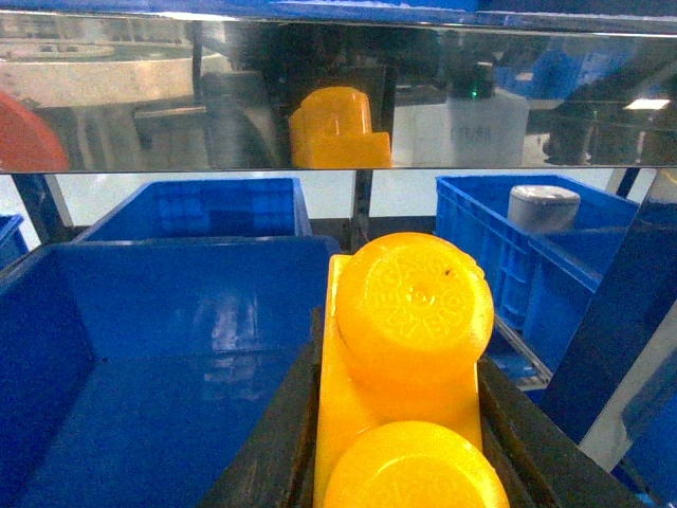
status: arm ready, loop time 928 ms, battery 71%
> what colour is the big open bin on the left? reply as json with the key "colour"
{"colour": "blue"}
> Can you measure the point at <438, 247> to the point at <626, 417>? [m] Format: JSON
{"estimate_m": 0.22}
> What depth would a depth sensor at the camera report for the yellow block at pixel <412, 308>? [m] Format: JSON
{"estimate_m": 0.07}
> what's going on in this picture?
a yellow-orange object with rounded parts is held up close to the camera in front of some blue plastic bins, with a shiny reflective panel above them.
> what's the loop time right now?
928 ms
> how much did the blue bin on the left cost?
can't tell from a photo
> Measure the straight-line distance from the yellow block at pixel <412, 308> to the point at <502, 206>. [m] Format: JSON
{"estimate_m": 1.04}
